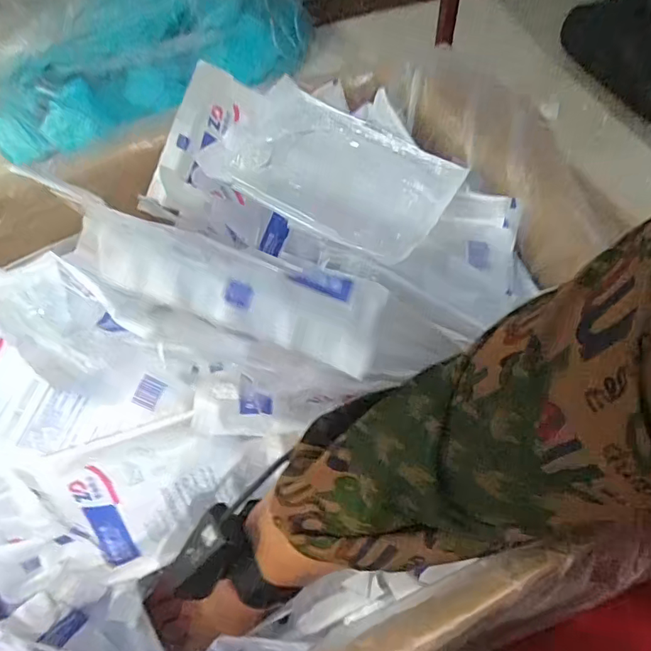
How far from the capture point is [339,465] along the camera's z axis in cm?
27.4

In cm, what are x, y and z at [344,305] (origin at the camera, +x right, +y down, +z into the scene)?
(0.9, -0.9, 23.0)

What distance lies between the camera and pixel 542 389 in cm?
19.5

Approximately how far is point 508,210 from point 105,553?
41.4 cm

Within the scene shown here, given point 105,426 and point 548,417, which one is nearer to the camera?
point 548,417

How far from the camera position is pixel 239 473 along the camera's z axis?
1.327 feet

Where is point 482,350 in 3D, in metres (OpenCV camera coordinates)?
(0.073, 0.012, 0.232)

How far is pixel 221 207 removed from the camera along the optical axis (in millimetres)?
457

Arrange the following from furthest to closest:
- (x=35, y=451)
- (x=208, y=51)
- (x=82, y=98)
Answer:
(x=208, y=51) > (x=82, y=98) > (x=35, y=451)

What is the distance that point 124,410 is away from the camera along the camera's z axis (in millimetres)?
389

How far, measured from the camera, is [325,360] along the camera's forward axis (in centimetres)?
22.8

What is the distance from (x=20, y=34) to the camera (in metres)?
1.392

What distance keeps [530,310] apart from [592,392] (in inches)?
2.16

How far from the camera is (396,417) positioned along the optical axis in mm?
259

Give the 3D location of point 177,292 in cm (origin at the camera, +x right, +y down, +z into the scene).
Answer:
(-6.3, -1.4, 21.4)

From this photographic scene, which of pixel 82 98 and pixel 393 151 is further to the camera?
pixel 82 98

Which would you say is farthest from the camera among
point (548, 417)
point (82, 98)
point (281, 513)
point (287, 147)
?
point (82, 98)

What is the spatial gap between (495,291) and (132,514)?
1.103ft

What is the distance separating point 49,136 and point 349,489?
4.676 feet

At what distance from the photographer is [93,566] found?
0.389 metres

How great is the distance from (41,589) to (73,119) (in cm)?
126.0

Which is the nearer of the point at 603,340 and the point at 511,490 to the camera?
the point at 603,340

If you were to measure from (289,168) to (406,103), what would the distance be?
18.8 cm
